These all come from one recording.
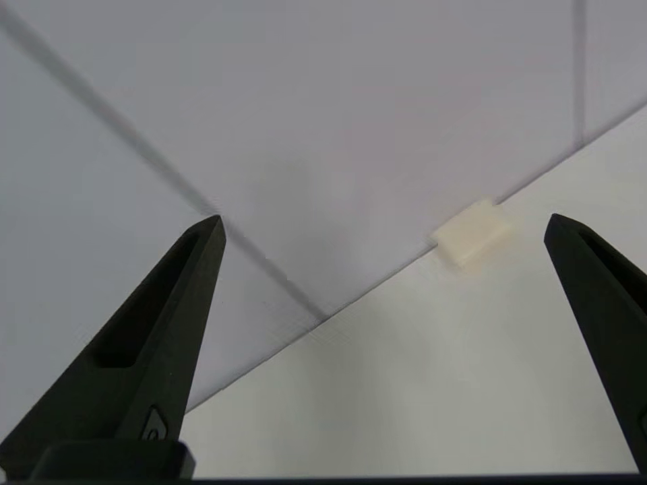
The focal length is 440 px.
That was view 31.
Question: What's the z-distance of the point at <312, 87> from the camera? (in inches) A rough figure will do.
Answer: Approx. 15 inches

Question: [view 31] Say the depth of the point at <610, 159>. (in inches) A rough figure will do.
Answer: Approx. 20 inches

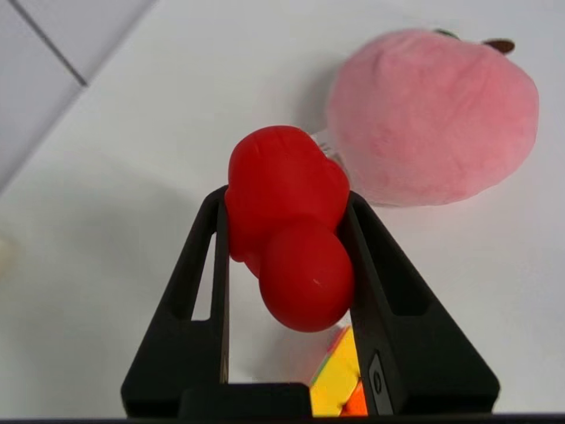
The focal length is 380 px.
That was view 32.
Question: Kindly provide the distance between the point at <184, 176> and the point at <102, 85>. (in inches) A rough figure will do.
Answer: Approx. 5 inches

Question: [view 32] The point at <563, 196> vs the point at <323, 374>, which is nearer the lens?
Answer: The point at <323, 374>

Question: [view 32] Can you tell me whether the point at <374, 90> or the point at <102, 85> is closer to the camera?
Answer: The point at <374, 90>

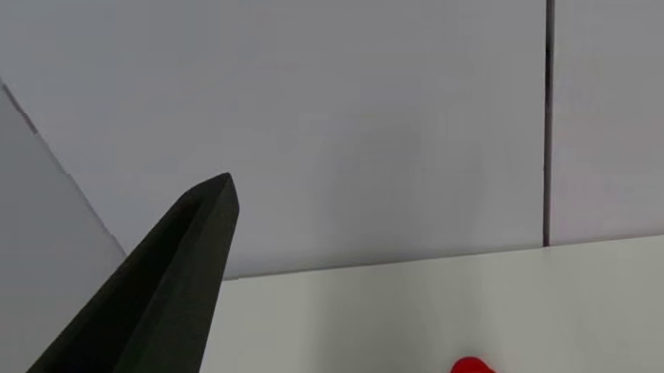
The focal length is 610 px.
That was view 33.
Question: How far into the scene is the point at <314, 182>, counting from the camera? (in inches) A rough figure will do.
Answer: Approx. 21 inches

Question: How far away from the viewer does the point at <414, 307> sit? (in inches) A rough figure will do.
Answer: Approx. 21 inches

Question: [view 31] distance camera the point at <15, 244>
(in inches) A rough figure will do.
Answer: Approx. 15 inches

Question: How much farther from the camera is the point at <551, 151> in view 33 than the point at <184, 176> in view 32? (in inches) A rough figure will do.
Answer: 7 inches

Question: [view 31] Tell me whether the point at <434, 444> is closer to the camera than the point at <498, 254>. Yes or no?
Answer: Yes

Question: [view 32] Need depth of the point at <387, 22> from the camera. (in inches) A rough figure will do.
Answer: Approx. 13 inches

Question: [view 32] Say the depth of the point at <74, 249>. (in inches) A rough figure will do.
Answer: Approx. 11 inches

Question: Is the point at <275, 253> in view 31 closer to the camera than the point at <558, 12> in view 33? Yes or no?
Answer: No

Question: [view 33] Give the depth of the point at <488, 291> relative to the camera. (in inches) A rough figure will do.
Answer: Approx. 21 inches

